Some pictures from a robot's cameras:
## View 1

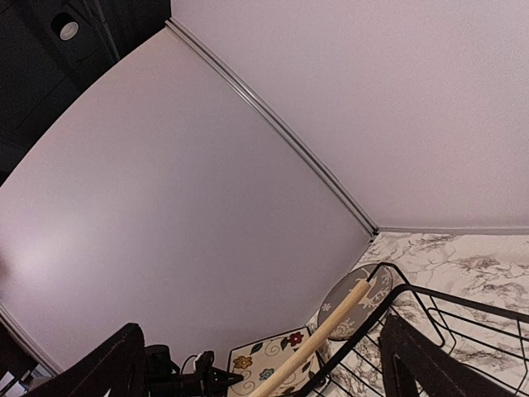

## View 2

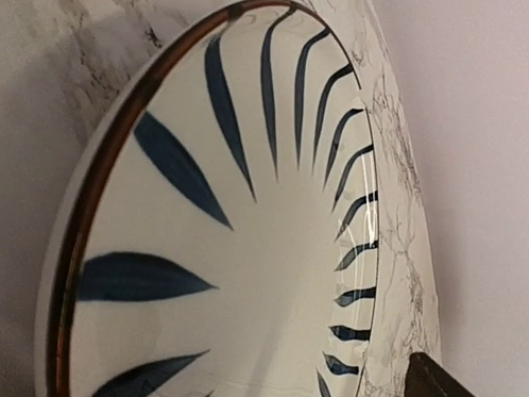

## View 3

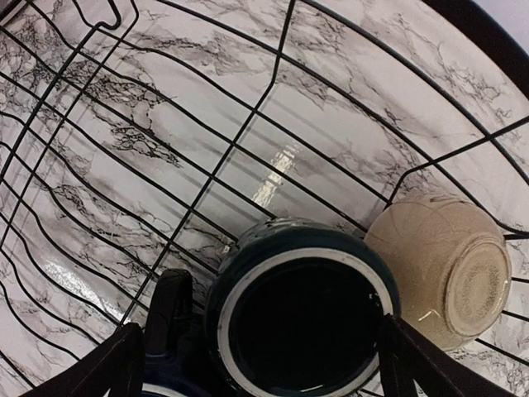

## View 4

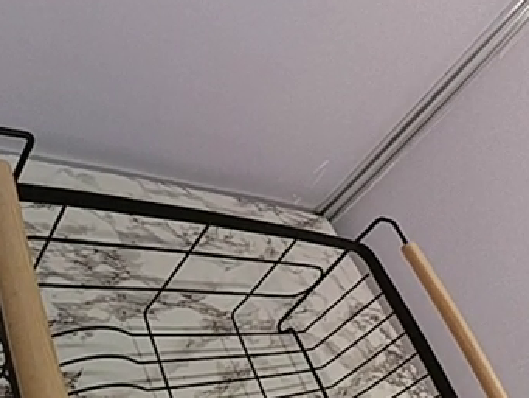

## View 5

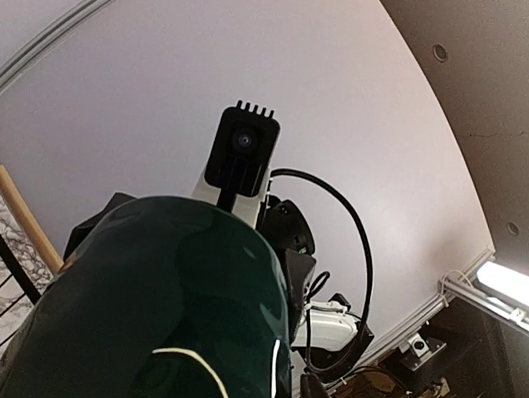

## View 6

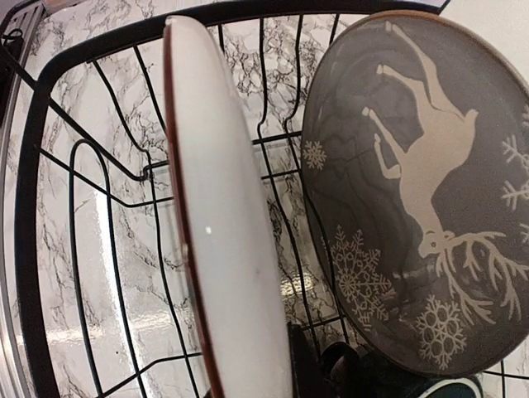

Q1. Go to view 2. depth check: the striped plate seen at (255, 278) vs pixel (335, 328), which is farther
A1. pixel (335, 328)

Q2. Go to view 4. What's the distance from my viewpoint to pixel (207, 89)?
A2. 665 mm

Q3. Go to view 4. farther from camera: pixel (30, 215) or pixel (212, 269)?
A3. pixel (212, 269)

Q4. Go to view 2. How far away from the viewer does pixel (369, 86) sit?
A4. 231 mm

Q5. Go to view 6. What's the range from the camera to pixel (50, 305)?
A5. 222 mm

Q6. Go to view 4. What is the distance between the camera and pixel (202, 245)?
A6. 668 mm

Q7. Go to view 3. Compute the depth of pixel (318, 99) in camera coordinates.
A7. 217 mm

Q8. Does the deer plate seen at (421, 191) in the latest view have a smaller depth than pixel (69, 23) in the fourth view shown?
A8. yes

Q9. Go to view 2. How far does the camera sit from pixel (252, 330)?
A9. 137 mm

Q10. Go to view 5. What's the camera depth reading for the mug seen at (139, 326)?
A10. 68 mm

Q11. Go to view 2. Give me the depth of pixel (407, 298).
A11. 323 mm

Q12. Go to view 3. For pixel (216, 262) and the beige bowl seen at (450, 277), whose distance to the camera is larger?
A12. pixel (216, 262)

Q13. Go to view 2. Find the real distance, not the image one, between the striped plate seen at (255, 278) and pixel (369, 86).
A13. 162 mm

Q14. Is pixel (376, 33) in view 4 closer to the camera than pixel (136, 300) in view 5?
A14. no

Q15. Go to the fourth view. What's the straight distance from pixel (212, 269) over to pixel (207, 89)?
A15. 230 mm

